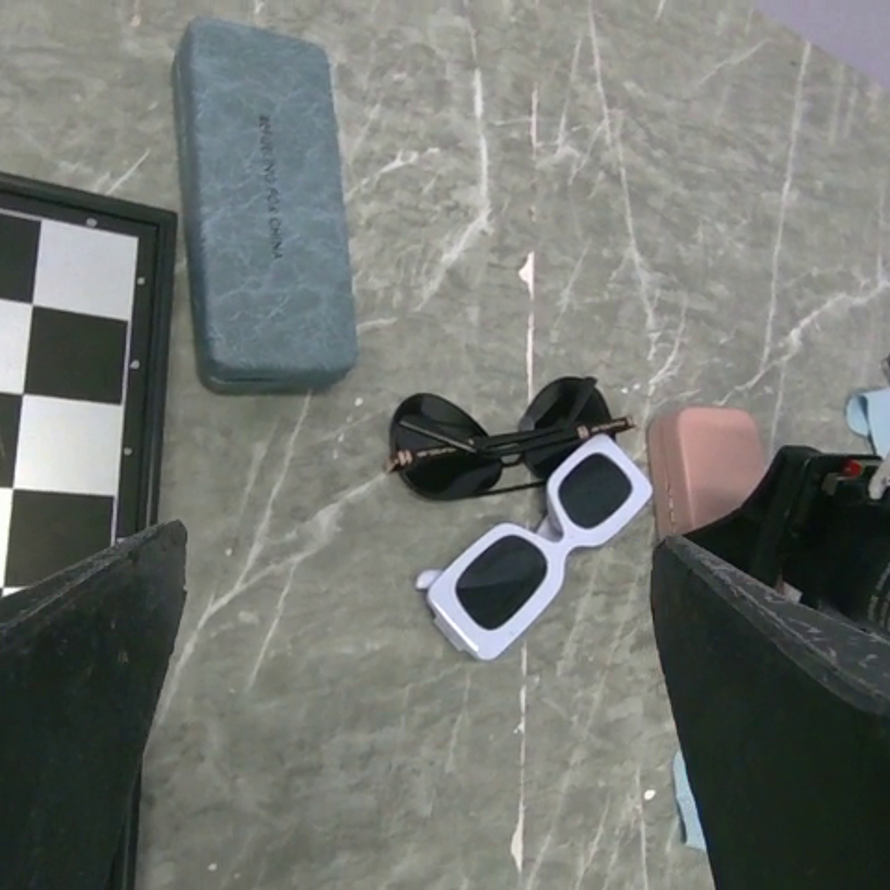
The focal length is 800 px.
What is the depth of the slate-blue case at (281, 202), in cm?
34.6
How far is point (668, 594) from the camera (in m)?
0.136
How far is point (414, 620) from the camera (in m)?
0.383
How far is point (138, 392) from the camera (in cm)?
31.8
